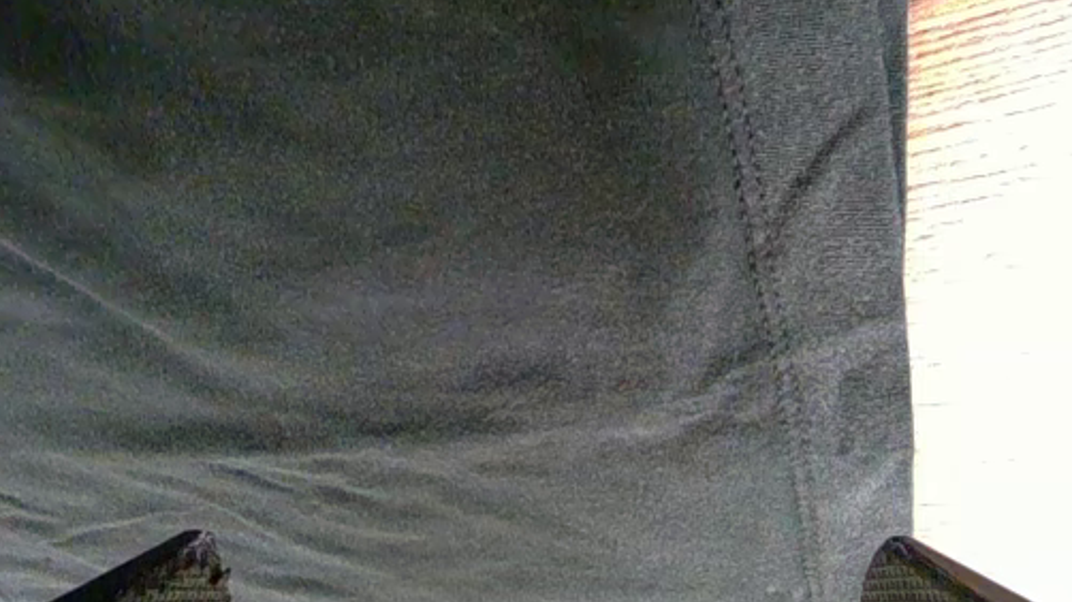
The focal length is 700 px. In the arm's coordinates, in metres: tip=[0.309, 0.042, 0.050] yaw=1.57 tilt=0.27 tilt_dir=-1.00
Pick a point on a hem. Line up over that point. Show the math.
Hem: at (808, 366)
Where the gripper would land: (609, 339)
Error right in the picture ≈ 0.040 m
Error up in the picture ≈ 0.000 m
Picture right, in the arm's axes = (cos(yaw), sin(yaw)) = (cos(1.57), sin(1.57)) = (0.001, 1.000)
Picture up, in the arm's axes = (-sin(yaw), cos(yaw)) = (-1.000, 0.001)
Move = error right · picture right + error up · picture up = 0.040 · (0.001, 1.000) + 0.000 · (-1.000, 0.001) = (0.000, 0.040) m
Target = tip + move = (0.309, 0.042) + (0.000, 0.040) = (0.309, 0.082) m
Length of the move = √(0.000² + 0.040²) = 0.040 m
Already lined up (within 0.02 m)? 0.040 ≥ 0.02, so no
